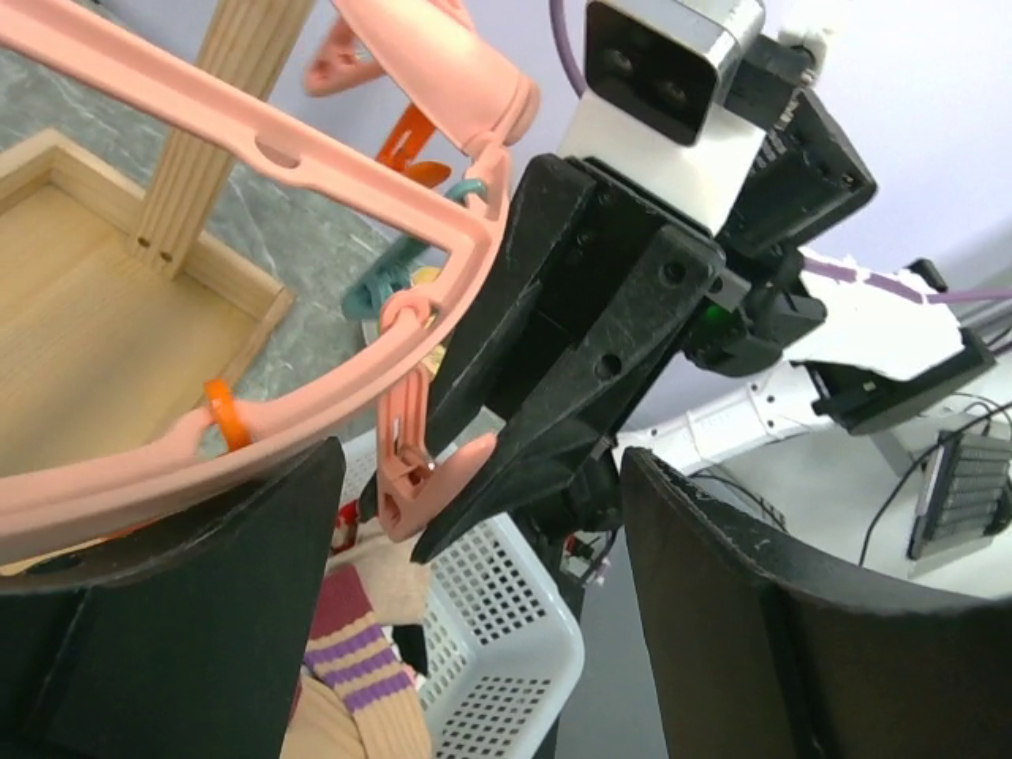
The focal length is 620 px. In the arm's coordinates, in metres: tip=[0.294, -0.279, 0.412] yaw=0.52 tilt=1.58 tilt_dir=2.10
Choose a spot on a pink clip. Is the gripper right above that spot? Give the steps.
Pink clip: at (416, 486)
Where the gripper would land: (424, 498)
Gap right in the image ~ -0.001 m
Gap up in the image ~ 0.004 m
Image right, in the arm's axes = (cos(yaw), sin(yaw)) = (cos(0.52), sin(0.52)) = (0.868, 0.497)
Image up, in the arm's axes = (-sin(yaw), cos(yaw)) = (-0.497, 0.868)
Move = gap right * image right + gap up * image up = -0.001 * (0.868, 0.497) + 0.004 * (-0.497, 0.868) = (-0.003, 0.003) m
New position = tip + move = (0.294, -0.279) + (-0.003, 0.003) = (0.291, -0.276) m
Length of the move = sqrt((-0.003)**2 + 0.003**2) = 0.004 m
Lined up (within 0.02 m)? 0.004 < 0.02, so yes
